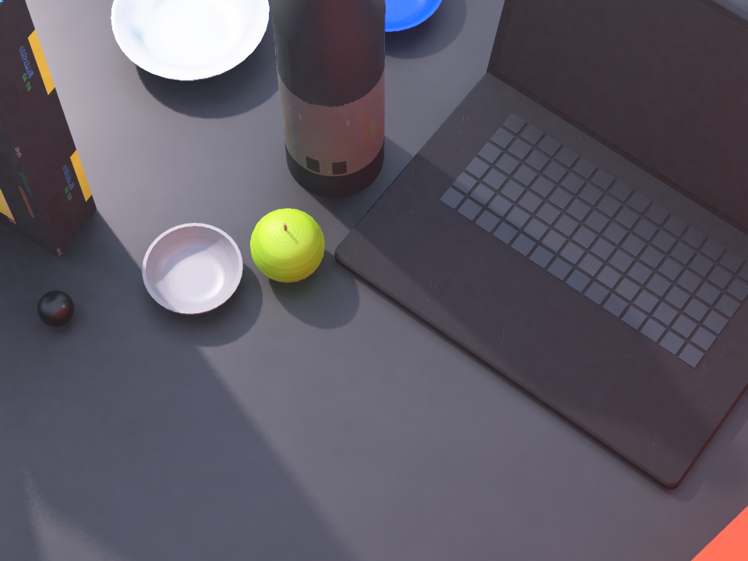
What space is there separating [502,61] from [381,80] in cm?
18.2

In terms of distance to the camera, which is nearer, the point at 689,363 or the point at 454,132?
the point at 689,363

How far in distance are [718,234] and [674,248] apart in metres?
0.042

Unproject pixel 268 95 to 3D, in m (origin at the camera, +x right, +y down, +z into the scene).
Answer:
(-0.097, -0.169, 1.446)

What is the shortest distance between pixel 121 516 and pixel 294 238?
0.882 feet

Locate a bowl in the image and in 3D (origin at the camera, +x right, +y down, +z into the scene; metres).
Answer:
(188, 34), at (-0.172, -0.228, 1.470)

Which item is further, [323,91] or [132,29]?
[132,29]

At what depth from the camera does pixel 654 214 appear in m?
1.379

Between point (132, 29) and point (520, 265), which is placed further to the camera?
point (132, 29)

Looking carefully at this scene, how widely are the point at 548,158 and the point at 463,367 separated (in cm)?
21.0

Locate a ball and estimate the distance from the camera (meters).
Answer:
(55, 308), 1.324 meters

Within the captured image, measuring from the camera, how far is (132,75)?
145.6 centimetres

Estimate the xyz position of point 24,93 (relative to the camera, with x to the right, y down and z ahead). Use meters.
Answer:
(-0.260, -0.139, 1.177)

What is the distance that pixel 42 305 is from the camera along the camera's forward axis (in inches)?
52.22

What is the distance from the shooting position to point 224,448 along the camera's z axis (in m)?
1.302

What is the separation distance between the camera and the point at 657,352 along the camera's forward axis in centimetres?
132.5

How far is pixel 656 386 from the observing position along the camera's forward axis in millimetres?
1312

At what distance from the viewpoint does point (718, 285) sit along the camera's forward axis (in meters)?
1.350

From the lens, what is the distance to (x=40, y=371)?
4.368 feet
